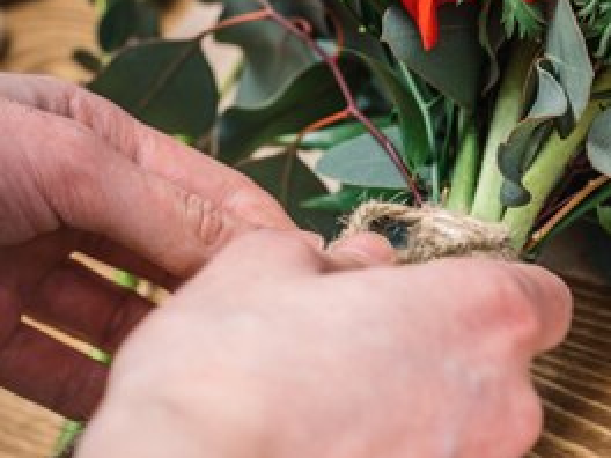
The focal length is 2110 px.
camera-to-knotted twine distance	19.3 inches
